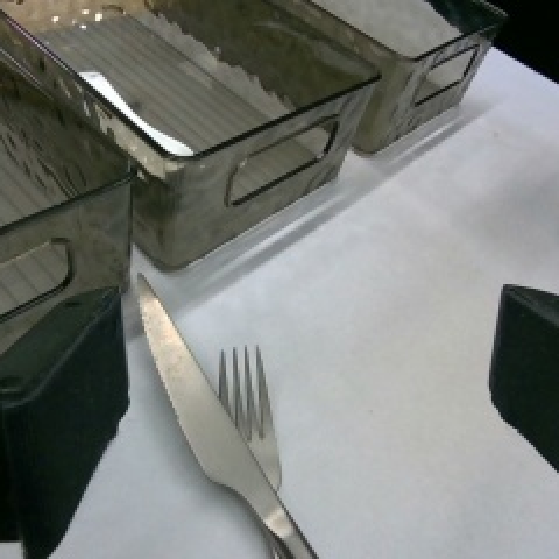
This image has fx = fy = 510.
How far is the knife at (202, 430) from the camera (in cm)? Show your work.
Actual size: about 1.9 cm
Opposite edges: (187, 440), (226, 415)
Size in the image = sqrt((226 - 187)^2 + (440 - 415)^2) = 46 px
Depth = focal length * actual size / size in the image = 510 * 1.9 / 46 = 21.1 cm
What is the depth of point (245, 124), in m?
0.358
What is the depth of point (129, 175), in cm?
19.5
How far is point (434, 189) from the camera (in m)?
0.360
